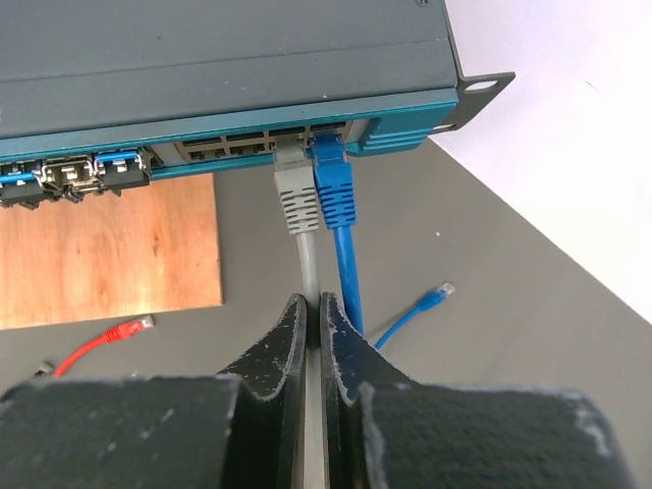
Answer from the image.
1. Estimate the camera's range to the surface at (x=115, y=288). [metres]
0.379 m, roughly.
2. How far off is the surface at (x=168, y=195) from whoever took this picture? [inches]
Roughly 15.9 in.
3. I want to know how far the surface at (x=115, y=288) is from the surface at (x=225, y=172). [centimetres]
approx 15.9 cm
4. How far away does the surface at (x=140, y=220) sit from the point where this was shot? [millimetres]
Somewhere near 394 mm.
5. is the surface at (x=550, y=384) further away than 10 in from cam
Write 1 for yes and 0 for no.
1
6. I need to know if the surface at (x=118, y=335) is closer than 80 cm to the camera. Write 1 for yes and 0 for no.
1
